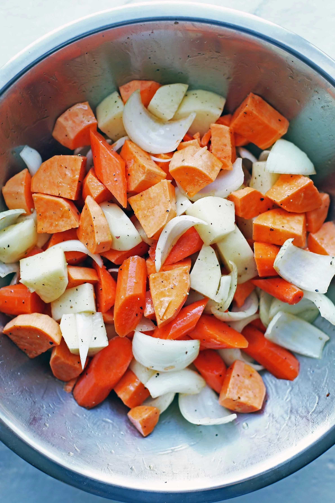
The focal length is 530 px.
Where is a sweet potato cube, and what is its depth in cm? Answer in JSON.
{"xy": [169, 293], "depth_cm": 35.6}
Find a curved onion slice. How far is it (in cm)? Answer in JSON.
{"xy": [152, 127], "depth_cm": 38.3}
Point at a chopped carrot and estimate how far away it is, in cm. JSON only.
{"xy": [130, 295], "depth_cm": 35.5}
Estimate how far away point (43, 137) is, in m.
0.383
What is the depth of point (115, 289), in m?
0.376
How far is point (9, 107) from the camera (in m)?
0.350
